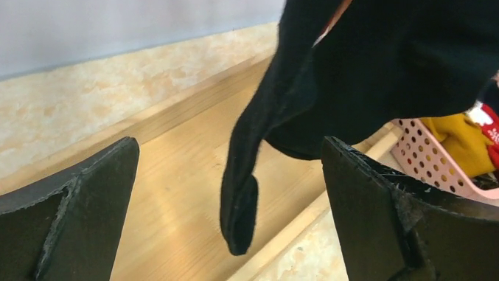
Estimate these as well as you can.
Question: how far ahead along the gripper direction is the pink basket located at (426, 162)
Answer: It's 12.4 cm.

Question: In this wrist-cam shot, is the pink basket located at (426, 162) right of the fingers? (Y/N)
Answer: Y

